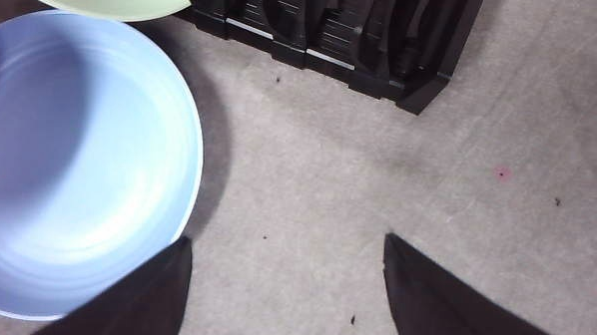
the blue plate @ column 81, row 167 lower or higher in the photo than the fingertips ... higher
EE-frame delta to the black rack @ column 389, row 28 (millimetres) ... right: 65 / up: 36 / forward: 185
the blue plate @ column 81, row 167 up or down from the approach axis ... down
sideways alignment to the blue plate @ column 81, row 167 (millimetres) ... left: 139
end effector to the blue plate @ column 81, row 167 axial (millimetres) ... 175
